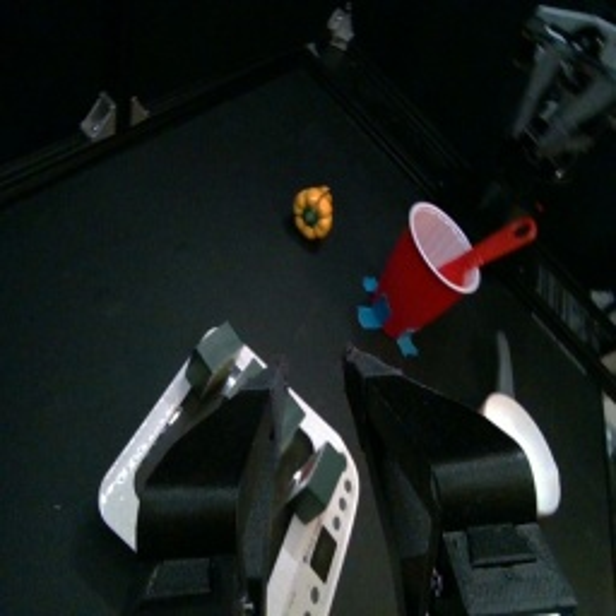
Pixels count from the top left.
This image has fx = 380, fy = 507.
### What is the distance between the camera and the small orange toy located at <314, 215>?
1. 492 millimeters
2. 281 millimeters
1

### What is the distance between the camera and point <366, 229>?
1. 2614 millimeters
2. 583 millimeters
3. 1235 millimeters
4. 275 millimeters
2

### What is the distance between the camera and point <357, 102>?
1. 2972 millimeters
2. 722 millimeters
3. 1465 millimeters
2

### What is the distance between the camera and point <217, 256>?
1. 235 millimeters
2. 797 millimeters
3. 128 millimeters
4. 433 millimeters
4

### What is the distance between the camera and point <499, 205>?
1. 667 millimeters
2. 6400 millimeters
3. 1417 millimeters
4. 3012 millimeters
1

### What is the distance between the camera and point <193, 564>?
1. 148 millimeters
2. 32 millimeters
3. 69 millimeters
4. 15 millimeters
3

